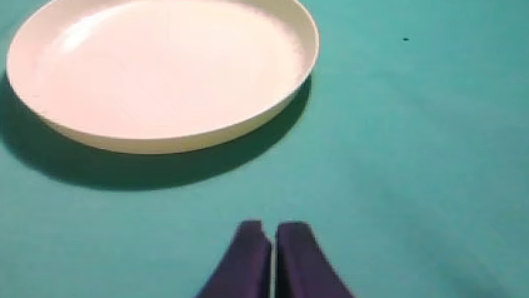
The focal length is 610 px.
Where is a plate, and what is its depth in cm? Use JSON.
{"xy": [161, 58], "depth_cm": 38.5}
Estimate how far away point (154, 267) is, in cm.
26.4
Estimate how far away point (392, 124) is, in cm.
34.1
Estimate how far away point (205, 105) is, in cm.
34.8
